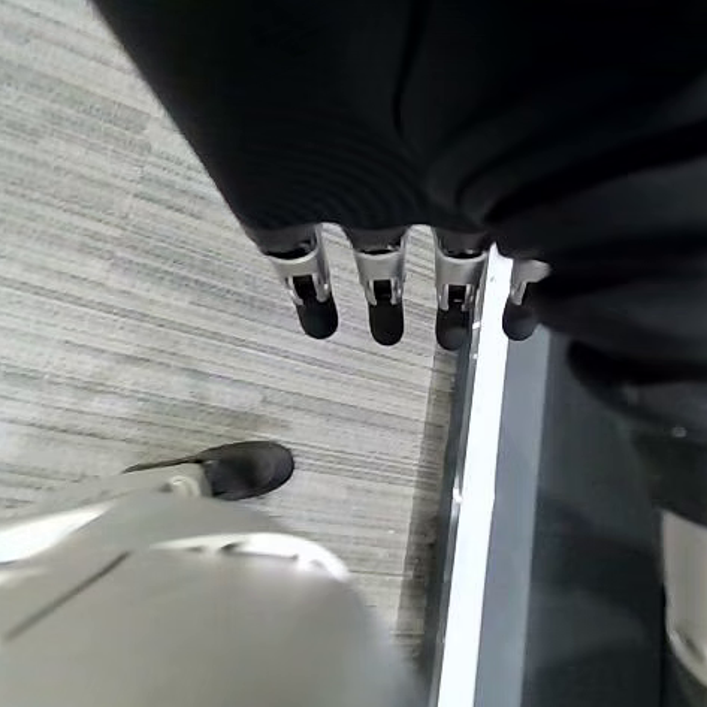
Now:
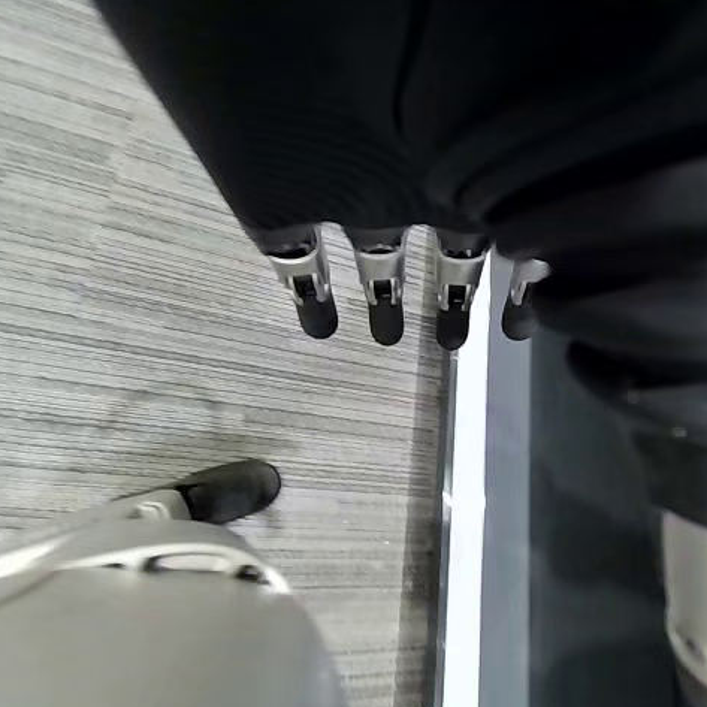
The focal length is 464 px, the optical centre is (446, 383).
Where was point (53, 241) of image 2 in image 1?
[86, 207]
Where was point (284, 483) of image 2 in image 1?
[297, 466]
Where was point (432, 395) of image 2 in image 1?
[445, 391]
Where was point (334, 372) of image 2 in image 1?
[350, 361]
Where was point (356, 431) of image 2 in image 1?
[369, 419]
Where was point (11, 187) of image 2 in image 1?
[46, 149]
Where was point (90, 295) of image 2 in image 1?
[119, 264]
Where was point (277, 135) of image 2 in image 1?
on the gripper
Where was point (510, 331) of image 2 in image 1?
on the gripper
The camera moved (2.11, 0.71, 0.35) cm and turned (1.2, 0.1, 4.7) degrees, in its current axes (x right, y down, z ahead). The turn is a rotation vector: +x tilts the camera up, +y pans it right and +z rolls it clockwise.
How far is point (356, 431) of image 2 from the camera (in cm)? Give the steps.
Same point in image 1: (369, 419)
Lens distortion: small
Without the rotation = (369, 419) rotated by (-1.2, -0.1, -4.7) degrees = (372, 435)
Parallax in x = 372 − 356 = 16 px
Pixels from centre = 372 − 446 = -74 px
Depth = (focal length × move right − pixels from centre × move ahead) / parallax = (464 × 2.11 − (-74) × 0.35) / 16 = (979.04 − (-25.9)) / 16 = 1004.94 / 16 = 62.8 cm
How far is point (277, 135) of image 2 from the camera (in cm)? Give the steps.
Same point in image 1: it moves with the camera, so can't triangulate
Depth by eye ≈ 6.8 cm
